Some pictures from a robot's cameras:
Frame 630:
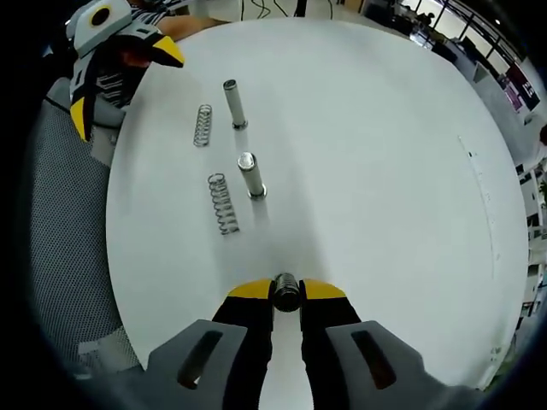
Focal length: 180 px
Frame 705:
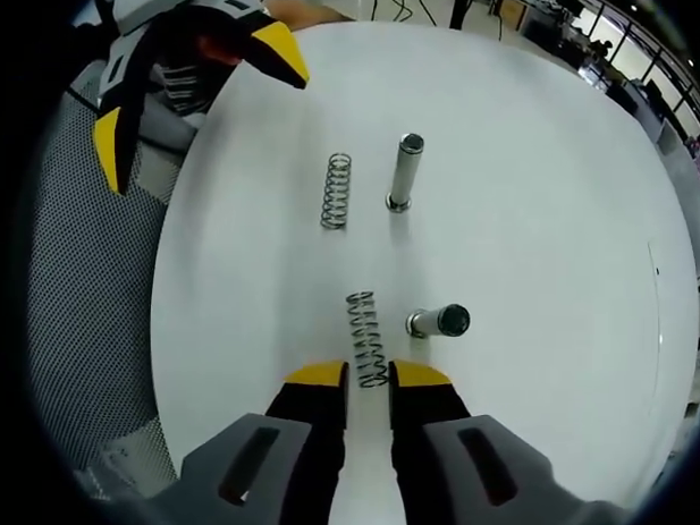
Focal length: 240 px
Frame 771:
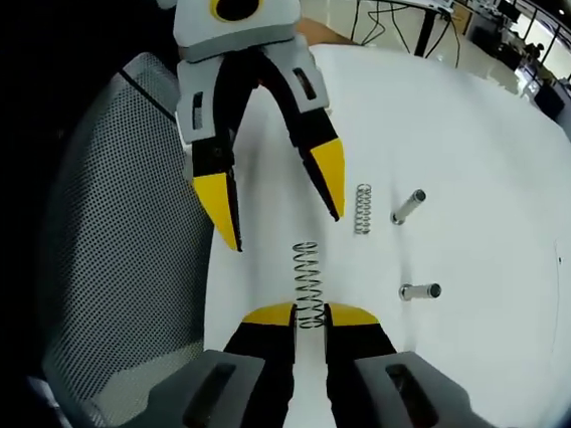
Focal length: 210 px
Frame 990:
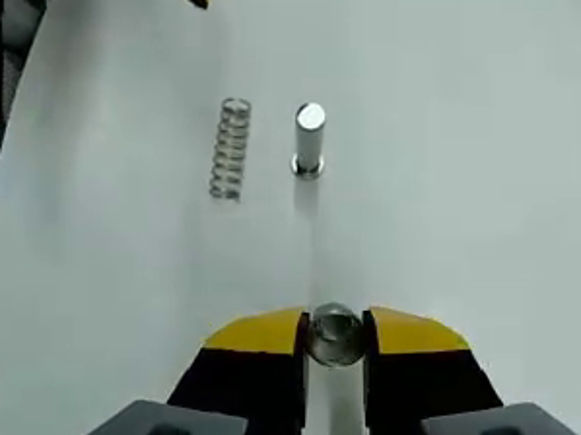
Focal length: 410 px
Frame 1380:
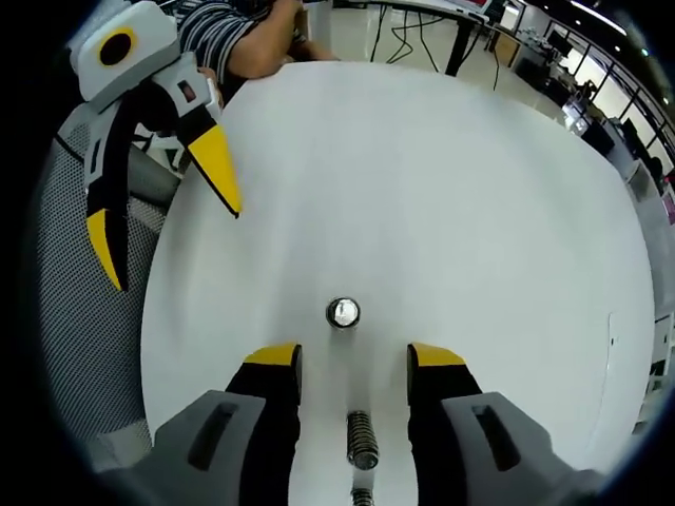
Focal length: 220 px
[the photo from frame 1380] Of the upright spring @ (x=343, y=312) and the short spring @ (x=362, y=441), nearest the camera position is the short spring.
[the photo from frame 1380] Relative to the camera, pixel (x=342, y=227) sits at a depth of 17.2 centimetres.
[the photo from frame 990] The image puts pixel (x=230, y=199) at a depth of 21.1 centimetres.
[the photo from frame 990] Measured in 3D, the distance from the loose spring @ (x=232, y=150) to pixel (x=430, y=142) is 10.9 centimetres.
